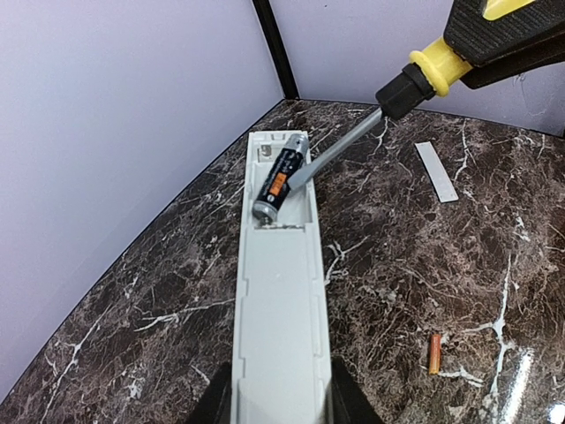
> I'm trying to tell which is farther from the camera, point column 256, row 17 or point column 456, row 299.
point column 256, row 17
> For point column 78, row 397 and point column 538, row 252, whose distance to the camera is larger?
point column 78, row 397
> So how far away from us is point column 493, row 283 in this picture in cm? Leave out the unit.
28.5
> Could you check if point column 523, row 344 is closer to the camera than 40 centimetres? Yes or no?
yes
